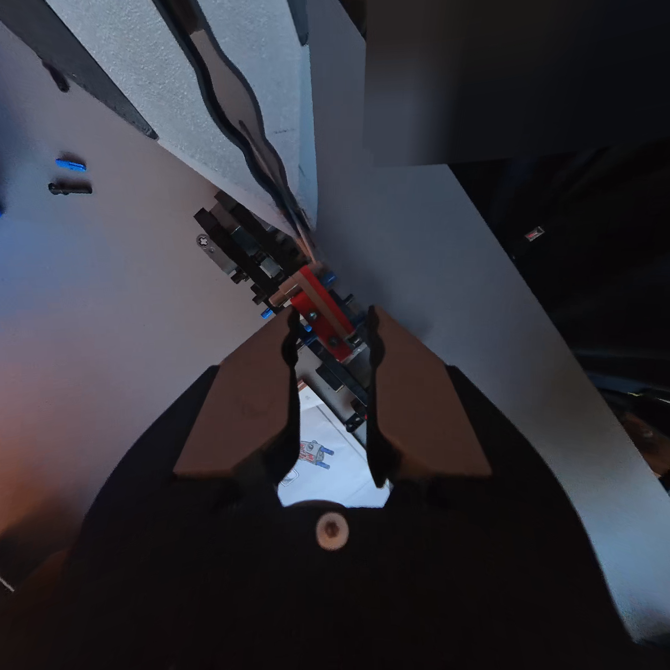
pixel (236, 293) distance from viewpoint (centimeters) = 21.5
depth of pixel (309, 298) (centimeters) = 12.8
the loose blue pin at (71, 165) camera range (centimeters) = 19.5
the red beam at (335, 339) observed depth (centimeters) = 13.3
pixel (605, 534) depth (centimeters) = 25.1
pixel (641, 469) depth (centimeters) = 24.8
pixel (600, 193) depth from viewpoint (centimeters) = 23.0
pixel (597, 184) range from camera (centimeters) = 22.9
